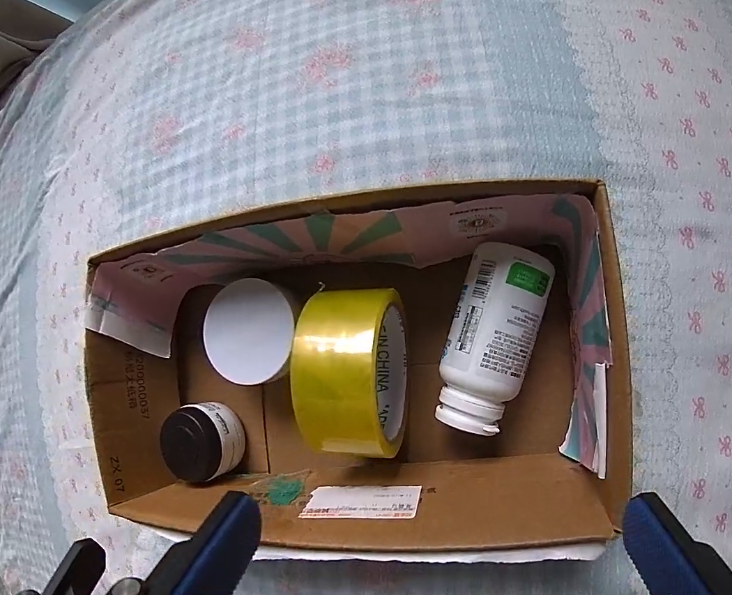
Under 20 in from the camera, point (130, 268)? Yep.
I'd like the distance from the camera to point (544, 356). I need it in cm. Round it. 26 cm.
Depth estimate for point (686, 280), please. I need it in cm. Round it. 24 cm.
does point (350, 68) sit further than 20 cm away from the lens Yep.
